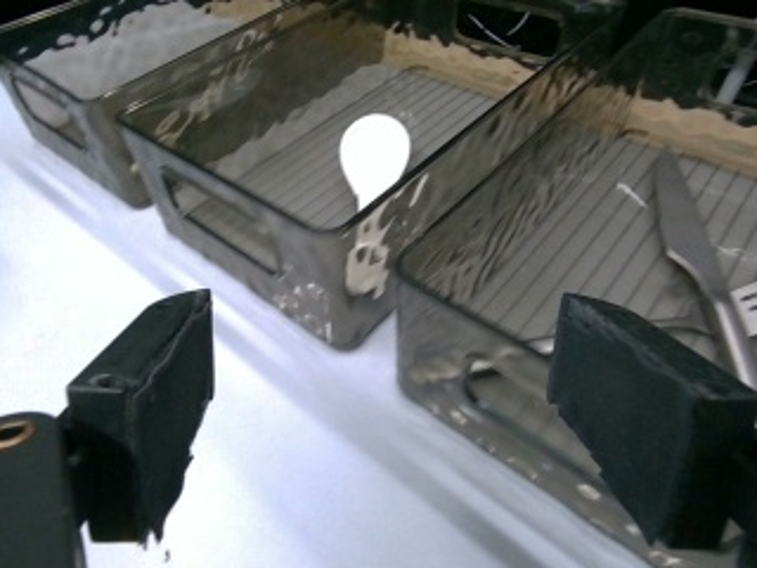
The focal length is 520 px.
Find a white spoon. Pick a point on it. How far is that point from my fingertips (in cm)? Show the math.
Where the fingertips would meet: at (371, 323), depth ~ 11.2 cm
White spoon: at (374, 147), depth ~ 31.1 cm
Ahead = object depth - fingertip depth = 31.1 - 11.2 = 19.9 cm
Right of the fingertips ~ 1.9 cm
Down from the fingertips ~ -9.2 cm
Total distance = sqrt(ahead**2 + right**2 + down**2) = sqrt(19.9**2 + 1.9**2 + (-9.2)**2) = 22.0 cm
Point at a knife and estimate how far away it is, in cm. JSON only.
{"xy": [680, 226], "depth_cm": 26.6}
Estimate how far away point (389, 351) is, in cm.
23.7
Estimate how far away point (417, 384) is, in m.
0.206
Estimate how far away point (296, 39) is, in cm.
32.5
